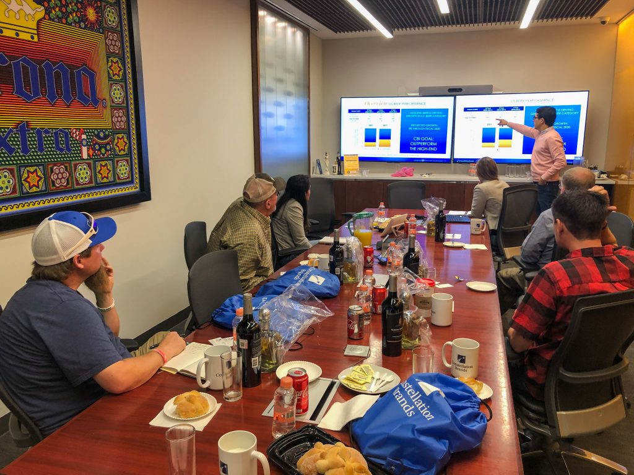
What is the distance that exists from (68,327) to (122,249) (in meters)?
2.02

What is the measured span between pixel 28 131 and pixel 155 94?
1.24 metres

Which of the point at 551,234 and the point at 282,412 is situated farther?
the point at 551,234

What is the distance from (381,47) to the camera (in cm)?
729

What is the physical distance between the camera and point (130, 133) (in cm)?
345

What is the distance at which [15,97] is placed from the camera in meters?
2.57

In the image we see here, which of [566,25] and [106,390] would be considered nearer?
[106,390]

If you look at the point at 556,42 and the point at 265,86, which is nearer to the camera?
the point at 265,86

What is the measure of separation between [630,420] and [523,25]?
4.83 metres

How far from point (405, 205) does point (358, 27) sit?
267 centimetres

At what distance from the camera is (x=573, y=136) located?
6555mm

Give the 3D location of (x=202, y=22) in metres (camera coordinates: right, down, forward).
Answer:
(-1.02, -1.92, 4.31)

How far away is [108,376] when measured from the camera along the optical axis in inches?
58.6

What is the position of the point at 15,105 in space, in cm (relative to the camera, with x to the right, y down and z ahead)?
(-160, -70, 257)

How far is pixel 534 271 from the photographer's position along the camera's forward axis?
11.1 feet

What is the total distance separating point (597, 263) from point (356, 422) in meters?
1.27

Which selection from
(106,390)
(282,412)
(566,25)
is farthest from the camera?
(566,25)

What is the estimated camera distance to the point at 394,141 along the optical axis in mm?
7305

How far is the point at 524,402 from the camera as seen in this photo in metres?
2.05

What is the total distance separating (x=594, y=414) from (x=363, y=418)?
48.3 inches

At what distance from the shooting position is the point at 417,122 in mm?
7129

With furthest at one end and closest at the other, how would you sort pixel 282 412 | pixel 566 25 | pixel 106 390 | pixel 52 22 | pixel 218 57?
1. pixel 566 25
2. pixel 218 57
3. pixel 52 22
4. pixel 106 390
5. pixel 282 412

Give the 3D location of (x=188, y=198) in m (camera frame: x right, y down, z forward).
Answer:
(-1.13, -0.35, 4.26)
